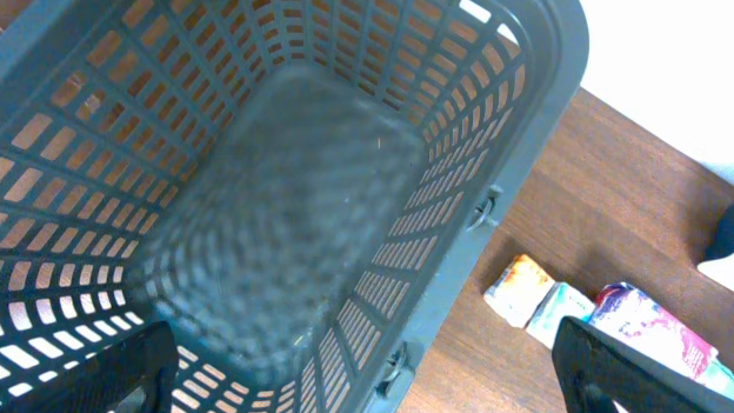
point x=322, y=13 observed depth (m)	0.38
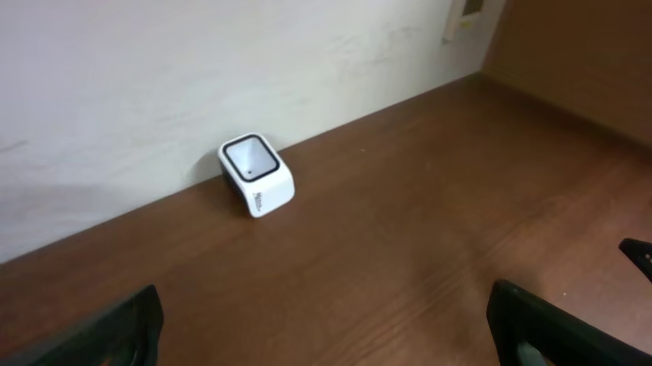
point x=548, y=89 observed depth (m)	0.90
